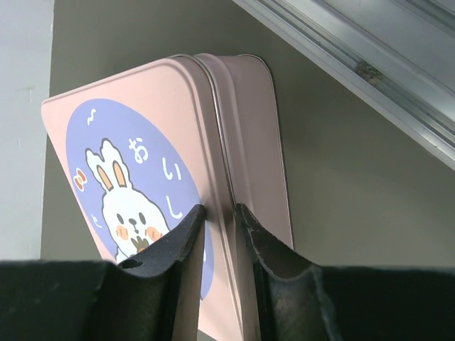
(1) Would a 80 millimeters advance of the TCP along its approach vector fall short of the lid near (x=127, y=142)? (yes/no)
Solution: No.
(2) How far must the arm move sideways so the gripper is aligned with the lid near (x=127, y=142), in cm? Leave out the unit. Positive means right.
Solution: -5.5
